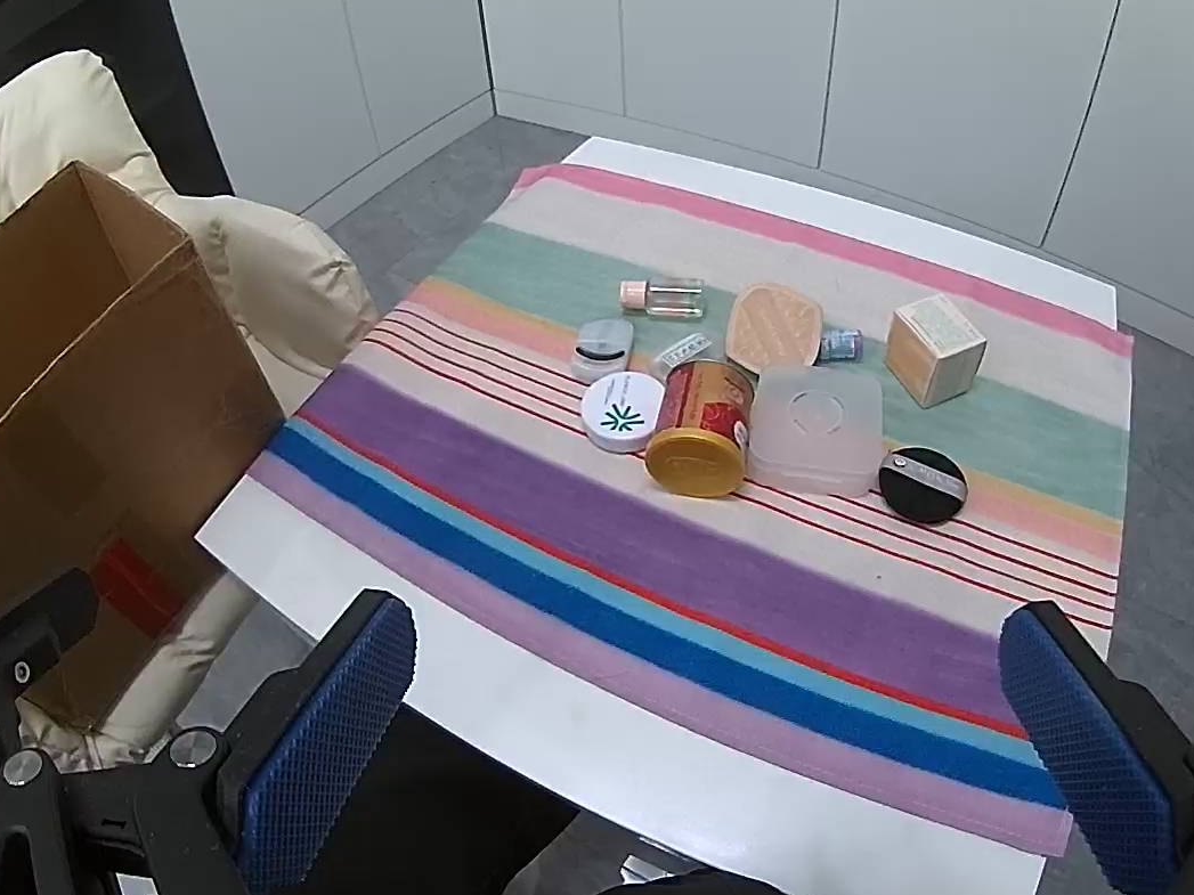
If the left and right halves of the photo were swapped, would the part of the frosted translucent square plastic case at pixel <817, 425> end up in the right half?

no

A puck slides from the flat round black compact at pixel <923, 485> horizontally toward the left border of the image. Will it go over the image's central vertical line?

yes

Sliding the camera sideways to get the frosted translucent square plastic case at pixel <817, 425> out of the shot quickest, which way should it move, right or left?

left

